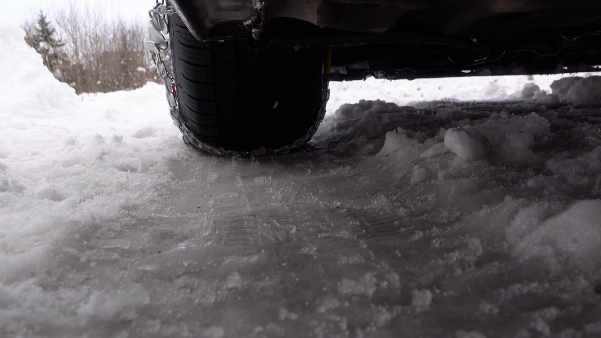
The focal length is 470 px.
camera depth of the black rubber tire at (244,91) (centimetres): 63
